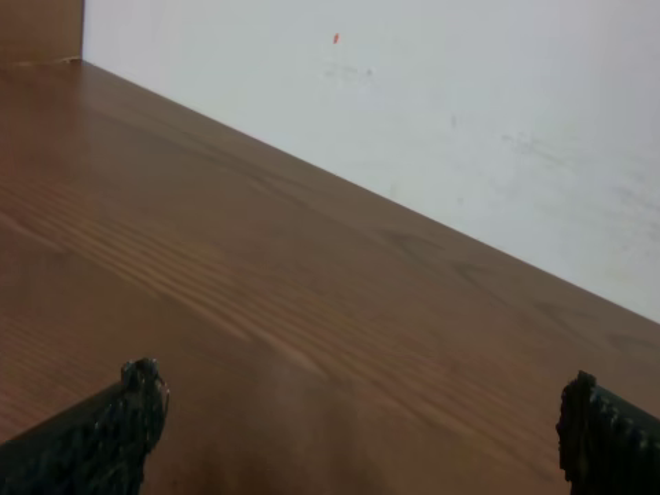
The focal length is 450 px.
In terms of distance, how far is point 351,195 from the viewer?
0.588 m

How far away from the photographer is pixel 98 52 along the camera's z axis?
0.652 meters

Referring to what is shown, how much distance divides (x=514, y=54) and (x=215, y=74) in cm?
38.7

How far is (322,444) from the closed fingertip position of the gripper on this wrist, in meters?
0.202

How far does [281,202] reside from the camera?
0.511 m

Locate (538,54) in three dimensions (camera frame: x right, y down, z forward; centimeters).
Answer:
(23.8, -22.1, 49.2)

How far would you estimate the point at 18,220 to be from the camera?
1.161 ft

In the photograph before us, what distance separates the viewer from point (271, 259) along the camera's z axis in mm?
419

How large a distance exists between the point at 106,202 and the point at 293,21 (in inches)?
12.67

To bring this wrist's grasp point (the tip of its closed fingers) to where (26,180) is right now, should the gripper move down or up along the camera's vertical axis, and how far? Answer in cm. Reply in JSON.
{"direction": "up", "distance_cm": 9.1}

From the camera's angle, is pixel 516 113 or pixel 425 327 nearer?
pixel 425 327

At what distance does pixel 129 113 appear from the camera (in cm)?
57.3

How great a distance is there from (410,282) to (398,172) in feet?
0.634

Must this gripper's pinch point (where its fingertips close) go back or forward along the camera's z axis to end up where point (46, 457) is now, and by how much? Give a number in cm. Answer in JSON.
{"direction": "back", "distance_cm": 2.3}

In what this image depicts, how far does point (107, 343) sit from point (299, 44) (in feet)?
1.419

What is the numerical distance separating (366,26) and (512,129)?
0.711ft

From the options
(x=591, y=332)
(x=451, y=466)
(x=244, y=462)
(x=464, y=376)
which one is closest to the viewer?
(x=244, y=462)

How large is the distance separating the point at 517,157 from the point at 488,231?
0.107 metres

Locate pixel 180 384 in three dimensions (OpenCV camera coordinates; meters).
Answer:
(-0.091, 0.084, 0.281)

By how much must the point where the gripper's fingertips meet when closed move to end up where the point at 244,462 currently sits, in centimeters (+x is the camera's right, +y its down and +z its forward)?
(-5.3, 8.7, 15.8)

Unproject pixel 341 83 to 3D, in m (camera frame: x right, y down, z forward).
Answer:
(0.016, -0.210, 0.571)

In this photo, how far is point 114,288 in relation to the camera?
330 millimetres

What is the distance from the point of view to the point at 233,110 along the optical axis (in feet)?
2.069

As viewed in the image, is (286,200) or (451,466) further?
(286,200)

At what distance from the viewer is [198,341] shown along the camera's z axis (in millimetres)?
313

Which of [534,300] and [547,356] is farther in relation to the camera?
[534,300]

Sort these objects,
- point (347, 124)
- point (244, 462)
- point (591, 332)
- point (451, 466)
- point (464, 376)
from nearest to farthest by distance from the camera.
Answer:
point (244, 462), point (451, 466), point (464, 376), point (591, 332), point (347, 124)
